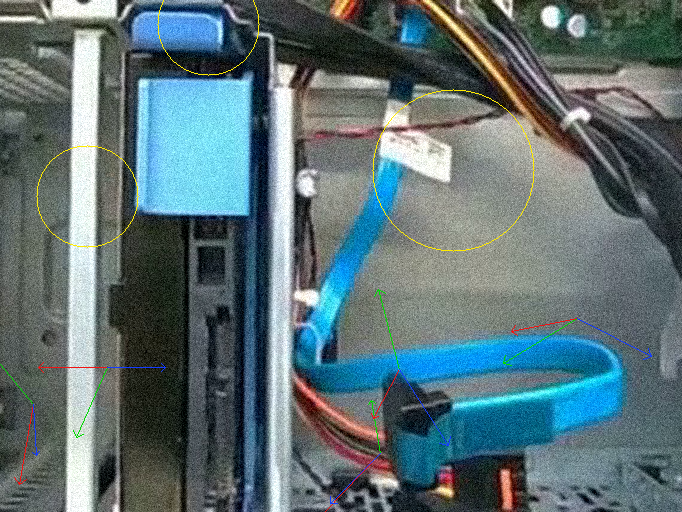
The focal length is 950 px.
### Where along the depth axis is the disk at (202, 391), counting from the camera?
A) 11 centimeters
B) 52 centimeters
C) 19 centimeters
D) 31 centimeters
C

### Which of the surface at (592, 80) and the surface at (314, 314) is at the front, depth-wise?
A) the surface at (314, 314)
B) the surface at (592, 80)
A

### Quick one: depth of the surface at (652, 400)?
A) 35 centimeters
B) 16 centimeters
A

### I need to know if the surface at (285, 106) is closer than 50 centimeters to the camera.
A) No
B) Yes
B

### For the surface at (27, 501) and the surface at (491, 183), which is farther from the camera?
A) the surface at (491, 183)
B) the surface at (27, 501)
A

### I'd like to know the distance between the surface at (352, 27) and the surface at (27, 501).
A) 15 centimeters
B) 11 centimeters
A

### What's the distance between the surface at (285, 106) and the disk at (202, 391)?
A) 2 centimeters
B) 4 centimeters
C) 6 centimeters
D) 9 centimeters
C

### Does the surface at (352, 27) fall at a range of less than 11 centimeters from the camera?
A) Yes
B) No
B

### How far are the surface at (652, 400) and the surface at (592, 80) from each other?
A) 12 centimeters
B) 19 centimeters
A

